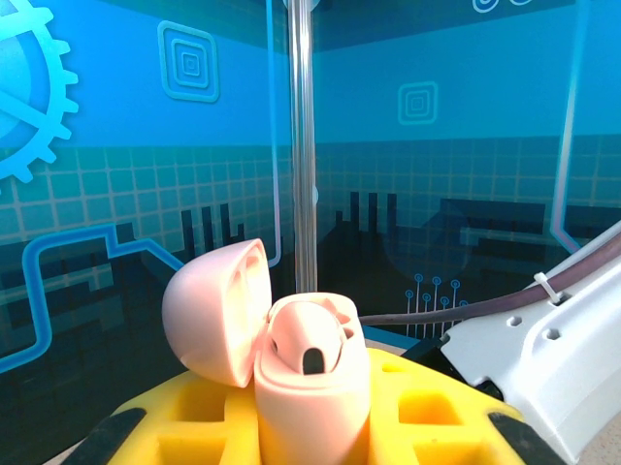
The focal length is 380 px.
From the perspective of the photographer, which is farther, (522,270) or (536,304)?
(522,270)

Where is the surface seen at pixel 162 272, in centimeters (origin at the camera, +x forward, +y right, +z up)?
(61.3, -24.1, -6.6)

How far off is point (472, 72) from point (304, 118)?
346 millimetres

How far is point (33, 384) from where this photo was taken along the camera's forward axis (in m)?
0.472

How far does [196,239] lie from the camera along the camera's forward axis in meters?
0.664

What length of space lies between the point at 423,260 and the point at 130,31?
63.6 cm

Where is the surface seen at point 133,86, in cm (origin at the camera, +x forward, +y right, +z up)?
(54.5, -25.7, 21.1)

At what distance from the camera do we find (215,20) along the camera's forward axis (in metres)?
0.651

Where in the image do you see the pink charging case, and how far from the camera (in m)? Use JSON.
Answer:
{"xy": [310, 388], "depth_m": 0.056}

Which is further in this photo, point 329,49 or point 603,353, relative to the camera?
point 329,49

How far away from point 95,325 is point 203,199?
0.262 metres

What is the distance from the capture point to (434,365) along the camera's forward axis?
0.190 m

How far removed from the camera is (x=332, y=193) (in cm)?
85.2

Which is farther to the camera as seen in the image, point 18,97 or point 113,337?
point 113,337

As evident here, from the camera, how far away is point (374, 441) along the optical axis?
5.6 centimetres

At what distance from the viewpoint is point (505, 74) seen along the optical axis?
0.618 metres

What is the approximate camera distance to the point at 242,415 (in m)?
0.061

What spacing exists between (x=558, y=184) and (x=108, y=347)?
743 mm
